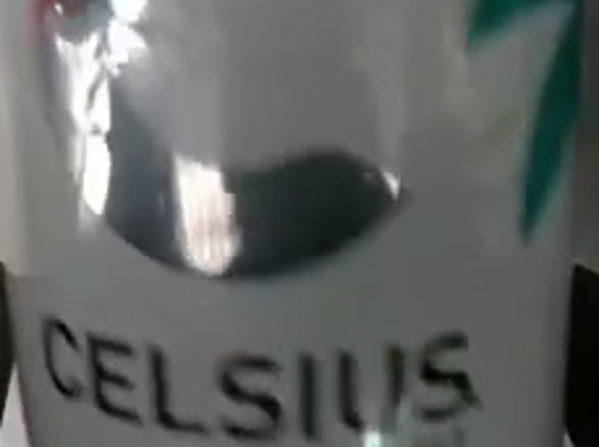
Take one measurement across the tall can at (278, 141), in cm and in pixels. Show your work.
Actual size ≈ 4.9 cm
Edges: (17, 141), (571, 141)
Size in pixels = 571 - 17 = 554 px
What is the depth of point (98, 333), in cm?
7.4
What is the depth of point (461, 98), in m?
0.07
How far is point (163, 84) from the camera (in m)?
0.07
